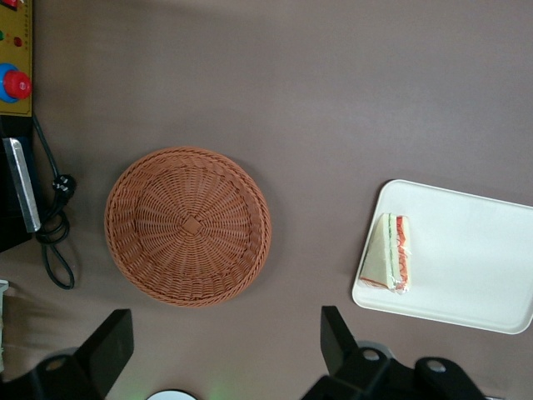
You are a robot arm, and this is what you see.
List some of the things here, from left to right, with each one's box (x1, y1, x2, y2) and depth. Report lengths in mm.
- brown wicker basket: [105, 147, 271, 307], 606 mm
- white rectangular tray: [352, 180, 533, 334], 635 mm
- wrapped sandwich: [360, 213, 411, 293], 569 mm

